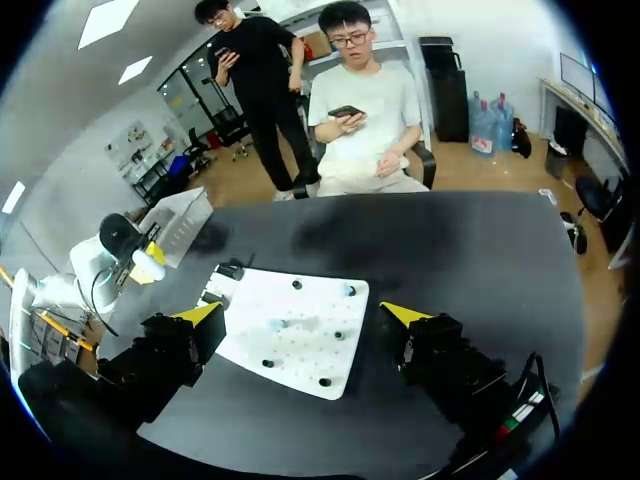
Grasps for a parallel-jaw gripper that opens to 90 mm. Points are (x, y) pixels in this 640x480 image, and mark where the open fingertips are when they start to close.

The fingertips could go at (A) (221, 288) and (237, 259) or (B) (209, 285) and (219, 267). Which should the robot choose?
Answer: A

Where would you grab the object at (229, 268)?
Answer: [[227, 284], [239, 263]]

